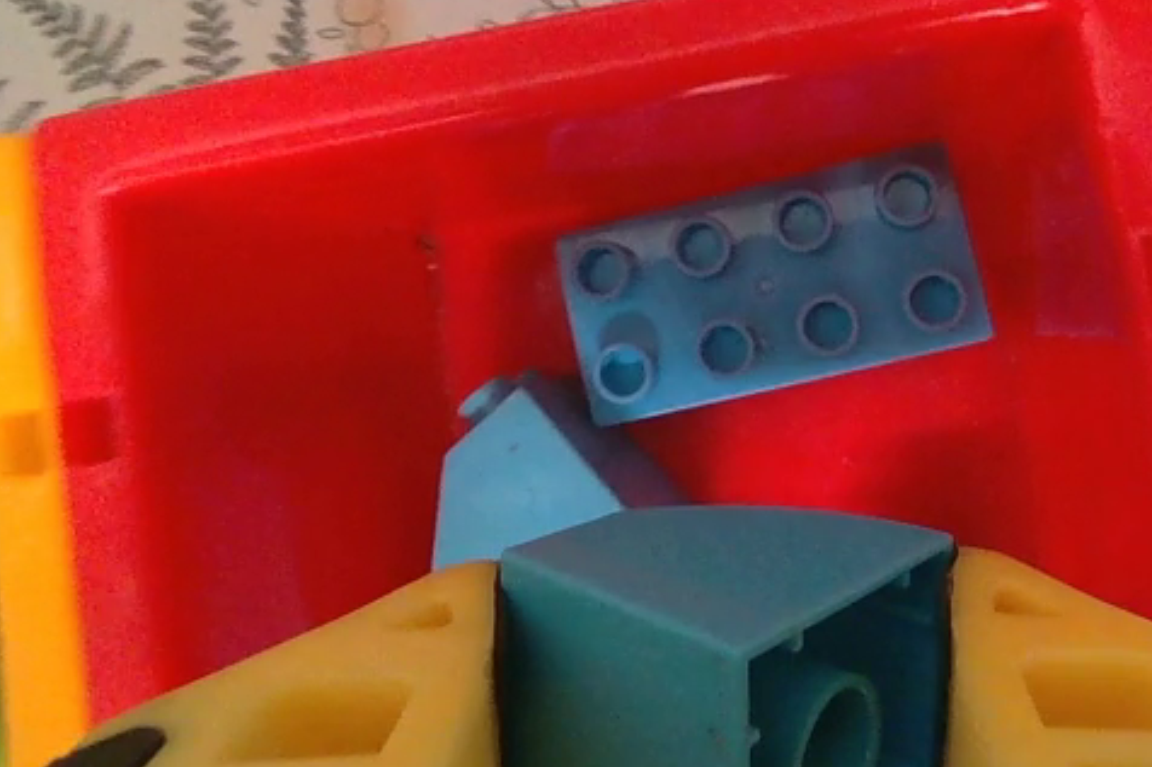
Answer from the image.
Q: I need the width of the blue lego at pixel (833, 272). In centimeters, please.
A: ~3.0 centimeters.
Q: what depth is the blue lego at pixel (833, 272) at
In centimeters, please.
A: ~14.3 centimeters.
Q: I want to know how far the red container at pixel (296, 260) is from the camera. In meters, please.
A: ~0.130 meters.
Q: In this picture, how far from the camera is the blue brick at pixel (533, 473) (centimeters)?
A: ~13.7 centimeters.
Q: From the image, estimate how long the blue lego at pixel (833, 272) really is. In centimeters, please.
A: ~6.2 centimeters.
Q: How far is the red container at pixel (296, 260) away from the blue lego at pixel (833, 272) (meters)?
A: ~0.077 meters.
